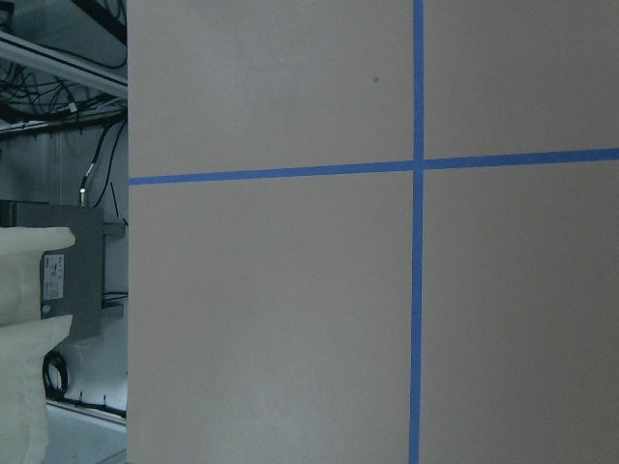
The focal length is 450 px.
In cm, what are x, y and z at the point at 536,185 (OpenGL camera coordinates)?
(20.2, 4.3, -39.9)

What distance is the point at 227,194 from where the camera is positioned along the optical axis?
54.7 cm

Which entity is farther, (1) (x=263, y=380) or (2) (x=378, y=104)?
(1) (x=263, y=380)

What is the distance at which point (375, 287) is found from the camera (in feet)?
1.53

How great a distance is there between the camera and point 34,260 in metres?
1.10

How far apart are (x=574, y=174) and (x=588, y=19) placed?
0.432 feet

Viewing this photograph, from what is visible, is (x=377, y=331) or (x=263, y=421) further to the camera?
(x=263, y=421)

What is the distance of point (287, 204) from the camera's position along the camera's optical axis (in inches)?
20.10

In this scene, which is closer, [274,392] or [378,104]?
[378,104]

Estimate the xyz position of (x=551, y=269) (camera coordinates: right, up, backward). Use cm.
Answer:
(21.3, -3.1, -39.5)

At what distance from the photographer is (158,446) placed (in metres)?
0.60

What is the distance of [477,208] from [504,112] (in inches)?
3.54

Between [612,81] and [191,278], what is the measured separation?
486 millimetres

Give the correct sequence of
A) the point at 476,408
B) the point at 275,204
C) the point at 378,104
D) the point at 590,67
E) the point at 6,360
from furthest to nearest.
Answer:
the point at 6,360
the point at 275,204
the point at 378,104
the point at 476,408
the point at 590,67

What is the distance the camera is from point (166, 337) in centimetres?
59.2

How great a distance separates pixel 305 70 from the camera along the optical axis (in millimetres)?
498

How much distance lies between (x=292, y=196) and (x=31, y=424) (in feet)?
3.27

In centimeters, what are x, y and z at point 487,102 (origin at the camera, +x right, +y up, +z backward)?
(16.5, 12.1, -41.5)

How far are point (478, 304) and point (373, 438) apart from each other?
0.18m

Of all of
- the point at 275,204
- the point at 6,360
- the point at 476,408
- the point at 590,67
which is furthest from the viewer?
the point at 6,360

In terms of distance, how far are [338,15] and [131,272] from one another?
423mm

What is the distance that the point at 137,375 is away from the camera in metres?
0.61

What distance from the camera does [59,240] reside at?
1.05m
